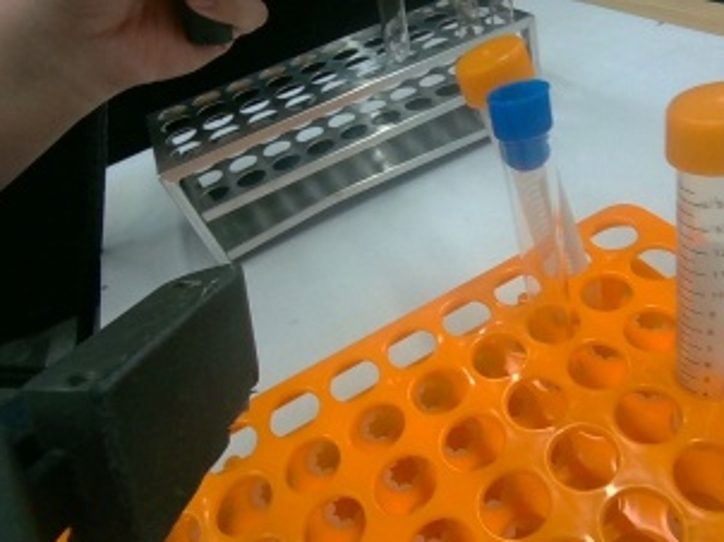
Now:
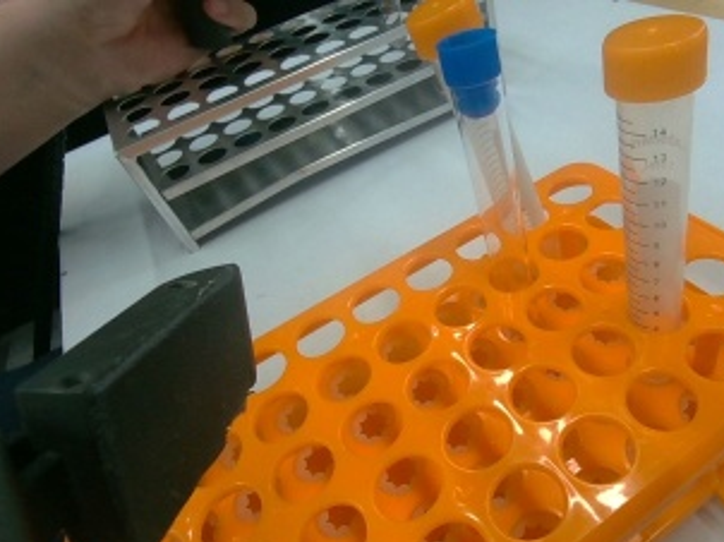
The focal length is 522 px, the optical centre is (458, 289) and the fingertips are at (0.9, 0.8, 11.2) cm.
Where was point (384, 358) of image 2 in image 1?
[418, 406]
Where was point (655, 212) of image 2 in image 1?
[713, 281]
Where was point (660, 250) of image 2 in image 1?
[716, 319]
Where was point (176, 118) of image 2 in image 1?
[216, 139]
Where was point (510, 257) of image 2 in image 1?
[550, 305]
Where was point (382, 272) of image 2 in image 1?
[418, 312]
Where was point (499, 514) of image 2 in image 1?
out of view
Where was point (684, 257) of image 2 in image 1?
out of view
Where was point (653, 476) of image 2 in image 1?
out of view
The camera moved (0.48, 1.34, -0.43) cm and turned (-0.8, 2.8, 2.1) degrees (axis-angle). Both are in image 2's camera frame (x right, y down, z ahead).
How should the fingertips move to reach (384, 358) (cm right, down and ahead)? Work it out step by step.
Match in image 1: (418, 406)
Lens distortion: small
Without the rotation = (418, 406) rotated by (0.8, -2.8, -2.1) degrees = (397, 401)
Shift in y = 401 − 358 = 43 px
Pixels from centre = 401 − 289 = 112 px
Depth = (focal length × move down − pixels from centre × move ahead) / shift = (522 × 1.34 − 112 × (-0.43)) / 43 = (699.48 − (-48.16)) / 43 = 747.64 / 43 = 17.4 cm
Right of the camera = (x − centre x) × depth / focal length = (384 − 458) × 17.4 / 522 = -2.5 cm
Down from the camera = (y − centre y) × depth / focal length = (358 − 289) × 17.4 / 522 = 2.3 cm
From the fingertips = (right, down, depth) − fingertips = (-2.5, 2.3, 17.4) − (0.9, 0.8, 11.2) = (-3.4, 1.5, 6.2) cm
Between the fingers? no
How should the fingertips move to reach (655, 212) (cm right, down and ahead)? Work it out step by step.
Match in image 1: (713, 281)
Lens distortion: small
Without the rotation = (713, 281) rotated by (0.8, -2.8, -2.1) degrees = (682, 265)
Shift in y = 265 − 212 = 53 px
Pixels from centre = 265 − 289 = -24 px
Depth = (focal length × move down − pixels from centre × move ahead) / shift = (522 × 1.34 − (-24) × (-0.43)) / 53 = (699.48 − 10.32) / 53 = 689.16 / 53 = 13.0 cm
Right of the camera = (x − centre x) × depth / focal length = (655 − 458) × 13.0 / 522 = 4.9 cm
Down from the camera = (y − centre y) × depth / focal length = (212 − 289) × 13.0 / 522 = -1.9 cm
From the fingertips = (right, down, depth) − fingertips = (4.9, -1.9, 13.0) − (0.9, 0.8, 11.2) = (4.0, -2.7, 1.8) cm
Between the fingers? no
